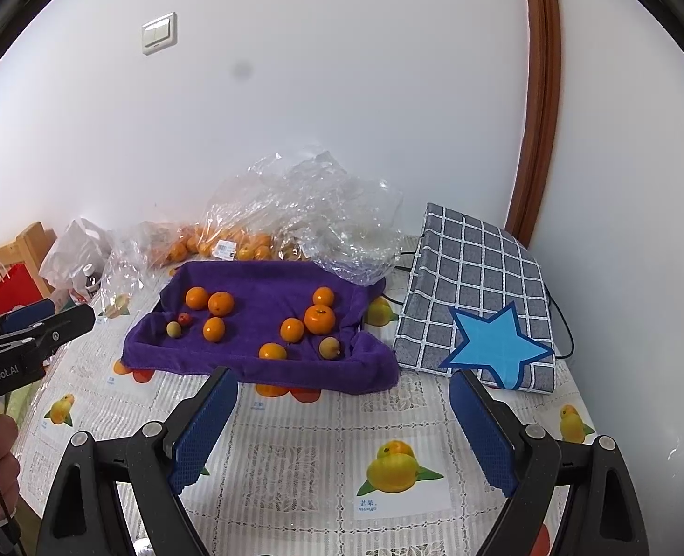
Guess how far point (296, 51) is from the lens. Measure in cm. Around 41.9 cm
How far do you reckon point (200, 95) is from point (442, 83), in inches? Around 19.3 in
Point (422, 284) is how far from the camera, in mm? Around 417 mm
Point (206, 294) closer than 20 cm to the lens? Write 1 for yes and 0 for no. 0
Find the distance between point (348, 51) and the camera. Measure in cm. Around 42.0 cm
